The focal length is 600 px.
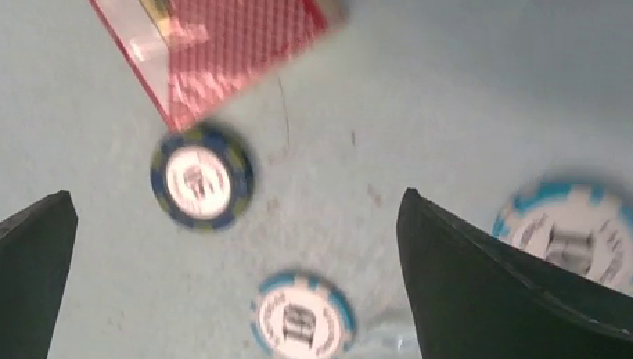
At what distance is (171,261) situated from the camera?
0.239m

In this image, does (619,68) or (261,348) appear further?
(261,348)

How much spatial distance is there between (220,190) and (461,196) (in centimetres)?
8.2

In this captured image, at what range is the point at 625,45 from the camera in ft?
0.566

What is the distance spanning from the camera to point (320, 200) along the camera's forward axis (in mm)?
212

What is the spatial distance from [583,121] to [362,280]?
0.089 m

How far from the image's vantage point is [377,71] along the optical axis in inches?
7.56

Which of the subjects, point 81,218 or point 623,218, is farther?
point 81,218

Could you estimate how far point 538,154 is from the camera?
18.8 centimetres

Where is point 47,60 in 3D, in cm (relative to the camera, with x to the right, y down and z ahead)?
(-10.7, -4.7, 22.3)

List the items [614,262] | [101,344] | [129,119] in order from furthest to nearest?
[101,344], [129,119], [614,262]

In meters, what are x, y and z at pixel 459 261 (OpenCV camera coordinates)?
(0.025, 0.015, 0.114)

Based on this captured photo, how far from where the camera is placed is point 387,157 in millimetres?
201

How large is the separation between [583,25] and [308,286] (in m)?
0.123

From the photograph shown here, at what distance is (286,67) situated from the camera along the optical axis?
199 millimetres

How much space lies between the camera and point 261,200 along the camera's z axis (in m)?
0.219

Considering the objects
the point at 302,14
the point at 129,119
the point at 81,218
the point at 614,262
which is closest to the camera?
the point at 302,14

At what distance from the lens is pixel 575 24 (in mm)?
174

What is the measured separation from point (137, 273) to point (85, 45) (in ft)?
0.316

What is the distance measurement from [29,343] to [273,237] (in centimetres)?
11.5

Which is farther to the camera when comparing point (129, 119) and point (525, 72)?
point (129, 119)

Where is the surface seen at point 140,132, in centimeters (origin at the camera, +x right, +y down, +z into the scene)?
(-6.8, -1.8, 22.3)

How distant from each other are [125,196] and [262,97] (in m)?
0.074
